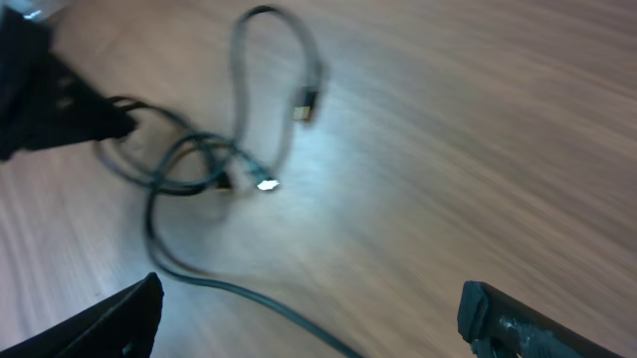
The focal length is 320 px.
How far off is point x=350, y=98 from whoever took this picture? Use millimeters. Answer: around 285 mm
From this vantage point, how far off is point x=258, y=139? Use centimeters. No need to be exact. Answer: around 30 cm
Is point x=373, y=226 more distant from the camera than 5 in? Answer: yes
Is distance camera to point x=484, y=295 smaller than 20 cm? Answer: yes
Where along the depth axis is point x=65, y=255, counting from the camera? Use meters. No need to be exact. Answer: around 0.33 m
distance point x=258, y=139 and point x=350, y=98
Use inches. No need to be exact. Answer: around 4 in
